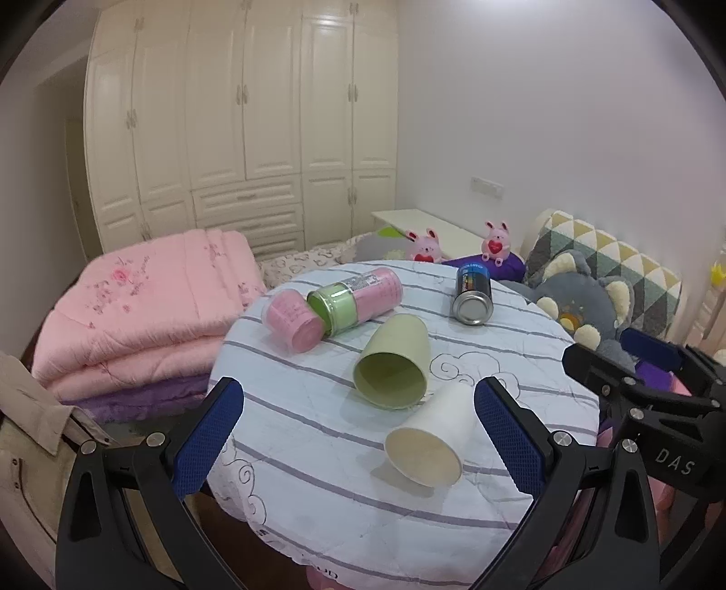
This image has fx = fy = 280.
Is the pink lid-cup seen at 295,325 located more distant from the camera compared to the blue can seen at 472,295?
[a] No [b] Yes
[a] No
delta depth the spot at pixel 286,109 vs the round striped table seen at 318,477?
[a] 52 inches [b] 79 inches
[a] 52 inches
Order the white paper cup seen at 431,440 and the spot at pixel 311,120 by distance to the camera: which is closest?
[a] the spot at pixel 311,120 [b] the white paper cup seen at 431,440
[b] the white paper cup seen at 431,440
Has the spot at pixel 508,251 got more than 90 inches of space between it and the camera?
[a] No [b] Yes
[a] No
How far off is the spot at pixel 492,514 from whoever took this picture?
[a] 12 inches [b] 7 inches [c] 4 inches [d] 2 inches
[b] 7 inches
